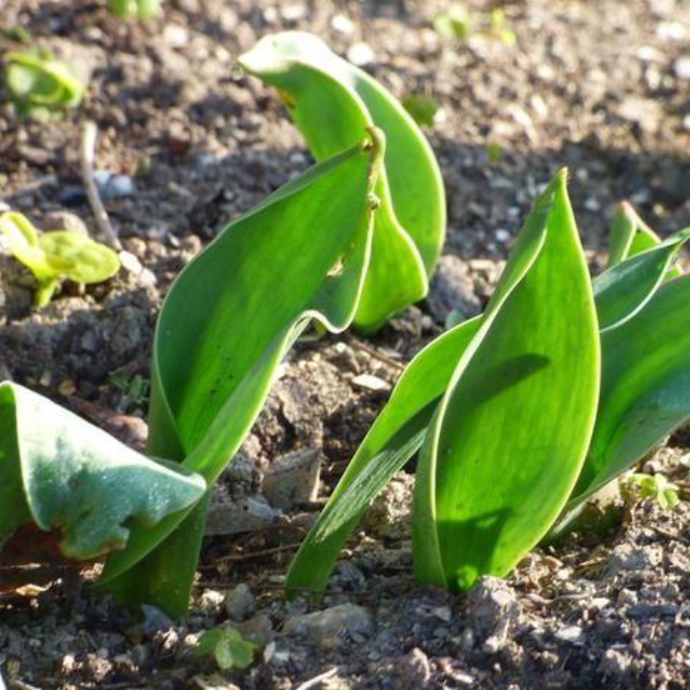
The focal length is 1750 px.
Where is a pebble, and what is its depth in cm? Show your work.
Position in the image: (330, 622)
Opposite edges: (283, 628), (370, 618)
Span in pixels = √((370 − 283)² + (628 − 618)²) = 88 px
Physical span ≈ 2.3 cm
Depth = focal length × physical span ÷ span in pixels = 1750 × 2.3 ÷ 88 = 45.7 cm
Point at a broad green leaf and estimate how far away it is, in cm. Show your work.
Position in the image: (242, 344)
Opposite edges: (117, 593), (375, 131)
Span in pixels = √((375 − 117)² + (593 − 131)²) = 529 px
Physical span ≈ 13.9 cm
Depth = focal length × physical span ÷ span in pixels = 1750 × 13.9 ÷ 529 = 46.0 cm
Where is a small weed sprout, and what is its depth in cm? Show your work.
Position in the image: (57, 255)
Opposite edges: (3, 234), (113, 274)
Span in pixels = √((113 − 3)² + (274 − 234)²) = 117 px
Physical span ≈ 3.7 cm
Depth = focal length × physical span ÷ span in pixels = 1750 × 3.7 ÷ 117 = 55.3 cm
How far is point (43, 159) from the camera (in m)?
0.657
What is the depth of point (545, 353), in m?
0.433
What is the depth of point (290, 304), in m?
0.461
